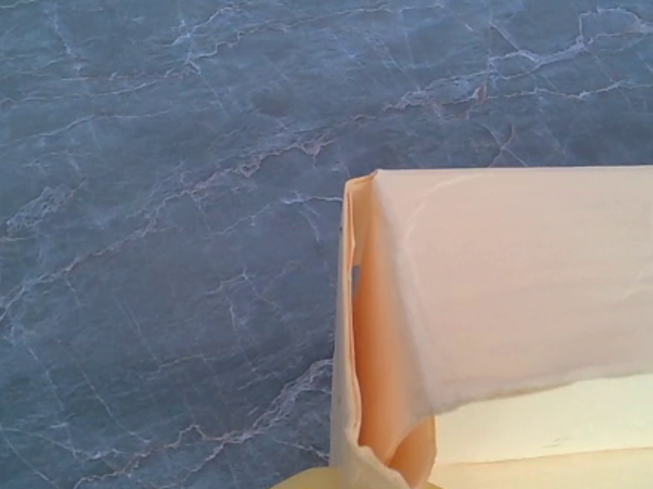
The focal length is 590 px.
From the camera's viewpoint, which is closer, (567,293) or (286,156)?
(567,293)

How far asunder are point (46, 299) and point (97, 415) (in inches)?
1.48

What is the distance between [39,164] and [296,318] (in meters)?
0.095

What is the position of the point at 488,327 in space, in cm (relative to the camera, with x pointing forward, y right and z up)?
(6.1, 1.7, -0.9)

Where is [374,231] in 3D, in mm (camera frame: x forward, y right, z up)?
(75, 6, 2)

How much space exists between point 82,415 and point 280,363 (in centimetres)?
5.5

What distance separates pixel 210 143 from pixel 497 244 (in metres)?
0.146

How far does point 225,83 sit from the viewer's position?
210mm

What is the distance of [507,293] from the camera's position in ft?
0.210

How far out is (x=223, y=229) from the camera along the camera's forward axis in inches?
7.27

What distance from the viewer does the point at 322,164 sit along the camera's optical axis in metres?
0.200

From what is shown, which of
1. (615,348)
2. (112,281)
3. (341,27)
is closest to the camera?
(615,348)

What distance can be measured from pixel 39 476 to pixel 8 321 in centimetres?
4.4

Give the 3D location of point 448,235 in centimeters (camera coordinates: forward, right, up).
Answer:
(7.0, 1.5, 0.1)

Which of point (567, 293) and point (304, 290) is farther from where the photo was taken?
point (304, 290)

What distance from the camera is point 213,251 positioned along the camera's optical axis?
0.594 ft

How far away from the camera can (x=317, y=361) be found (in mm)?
169

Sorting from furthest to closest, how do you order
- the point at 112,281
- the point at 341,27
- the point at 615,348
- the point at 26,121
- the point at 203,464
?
1. the point at 341,27
2. the point at 26,121
3. the point at 112,281
4. the point at 203,464
5. the point at 615,348

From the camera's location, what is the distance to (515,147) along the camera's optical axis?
21.1 centimetres

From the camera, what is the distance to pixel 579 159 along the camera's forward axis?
0.697ft

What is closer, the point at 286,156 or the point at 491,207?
the point at 491,207

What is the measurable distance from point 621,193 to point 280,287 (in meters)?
0.117

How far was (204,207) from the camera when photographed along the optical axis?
0.188 metres
